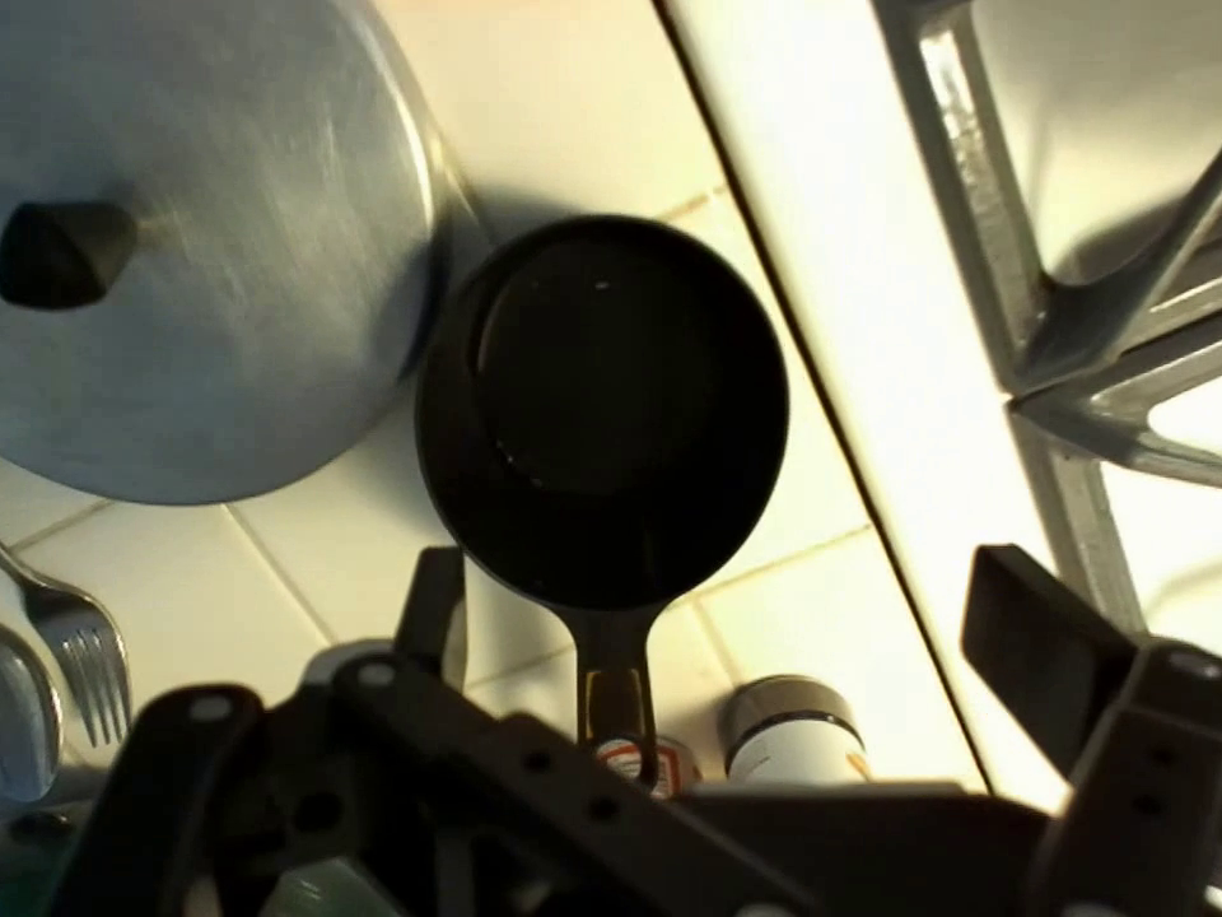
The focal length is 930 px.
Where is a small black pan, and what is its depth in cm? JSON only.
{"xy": [603, 414], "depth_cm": 26.5}
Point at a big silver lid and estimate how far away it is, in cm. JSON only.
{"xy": [247, 269], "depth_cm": 22.2}
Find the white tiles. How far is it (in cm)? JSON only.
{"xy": [190, 578], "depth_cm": 29.9}
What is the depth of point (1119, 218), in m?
0.259
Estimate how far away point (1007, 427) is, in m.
0.275
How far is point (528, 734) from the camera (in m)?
0.096
